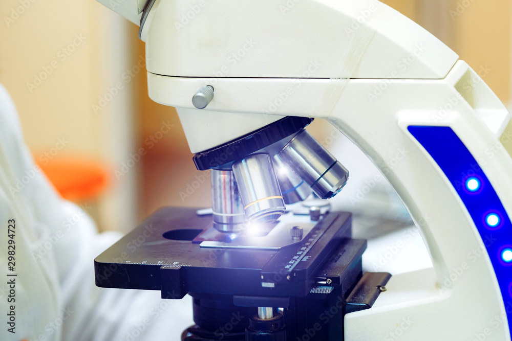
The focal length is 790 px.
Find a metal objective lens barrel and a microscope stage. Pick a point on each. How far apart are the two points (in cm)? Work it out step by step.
Metal objective lens barrel: pixel (314, 165), depth ≈ 44.0 cm
Microscope stage: pixel (227, 267), depth ≈ 43.5 cm
Offset in the image plane ≈ 7.4 cm
Depth offset = 44.0 − 43.5 = 0.5 cm
Total distance = √(offset in the image plane² + depth offset²) = √(7.4² + 0.5²) = 7.4 cm
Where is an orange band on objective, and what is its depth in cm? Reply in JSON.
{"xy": [263, 199], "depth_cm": 42.8}
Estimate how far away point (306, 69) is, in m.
0.412
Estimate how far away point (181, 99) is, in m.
0.424
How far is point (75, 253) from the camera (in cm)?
61.4
